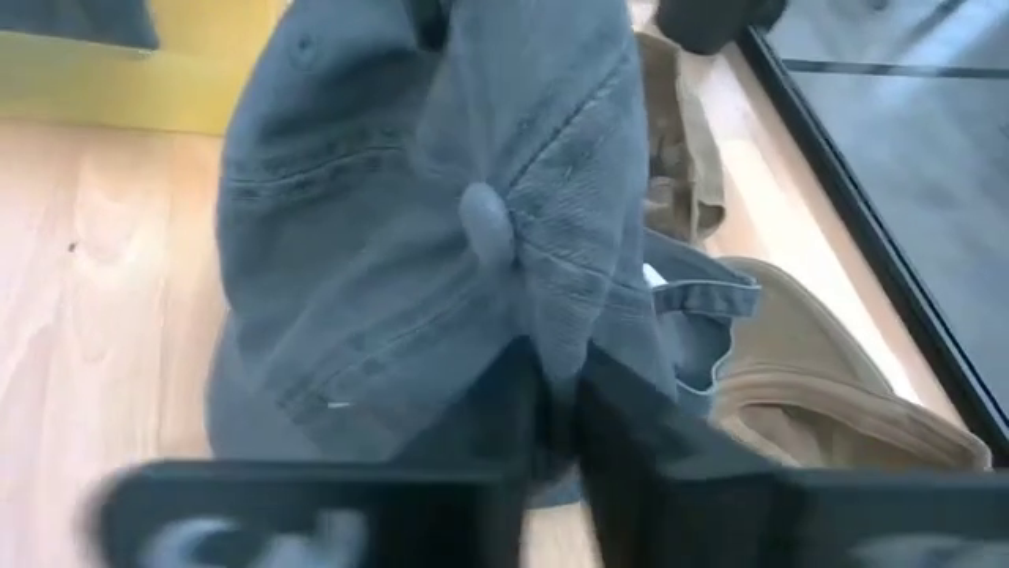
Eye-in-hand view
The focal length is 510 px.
The straight-line distance between the crown at [426, 237] and the top button at [484, 221] is 2.7 centimeters.
Measured end to end, the top button at [484, 221] is approximately 1.7 centimeters.
From the viewpoint of this photo, the crown at [426, 237] is 11.3 centimeters away.
